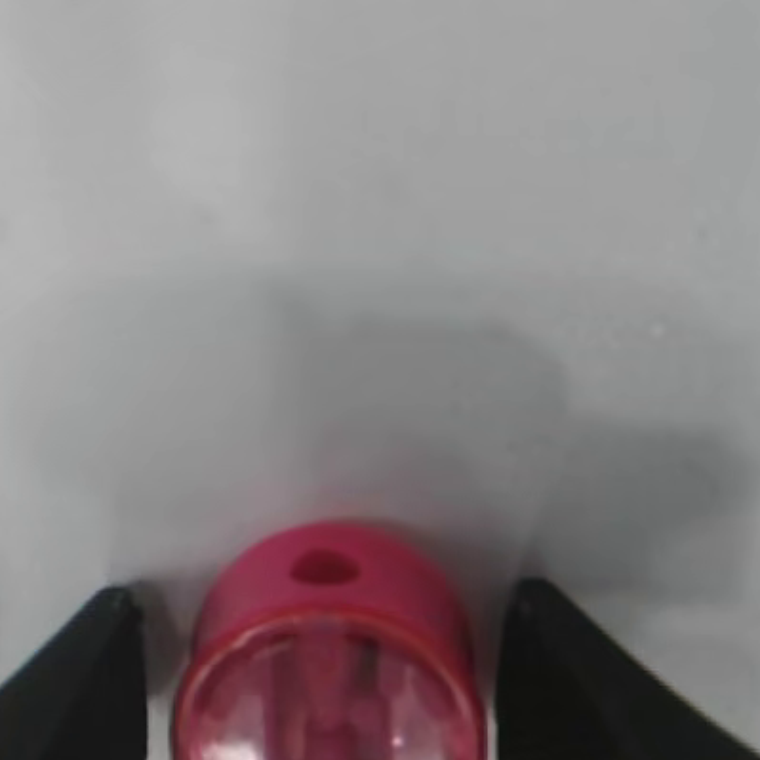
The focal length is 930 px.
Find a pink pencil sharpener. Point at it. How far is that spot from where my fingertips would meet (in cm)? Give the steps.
Where the fingertips would meet: pixel (319, 612), depth ≈ 12.1 cm
Pink pencil sharpener: pixel (330, 719), depth ≈ 10.7 cm
Ahead = object depth - fingertip depth = 10.7 - 12.1 = -1.4 cm
Right of the fingertips ≈ 0.1 cm
Down from the fingertips ≈ 0.9 cm
Total distance = sqrt(ahead^2 + right^2 + down^2) = sqrt((-1.4)^2 + 0.1^2 + 0.9^2) = 1.7 cm
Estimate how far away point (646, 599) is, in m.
0.117
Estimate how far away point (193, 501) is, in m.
0.115
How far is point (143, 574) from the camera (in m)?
0.120
